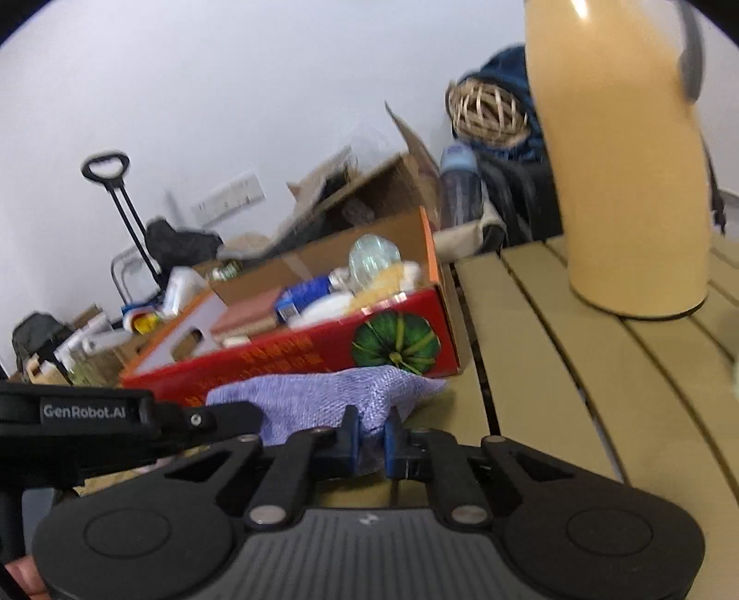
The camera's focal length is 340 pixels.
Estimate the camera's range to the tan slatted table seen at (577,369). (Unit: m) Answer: 0.190
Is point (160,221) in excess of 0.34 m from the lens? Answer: yes
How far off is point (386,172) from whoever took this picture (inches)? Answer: 20.9
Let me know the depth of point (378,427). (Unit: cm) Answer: 13.7
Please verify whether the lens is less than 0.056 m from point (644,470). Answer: no
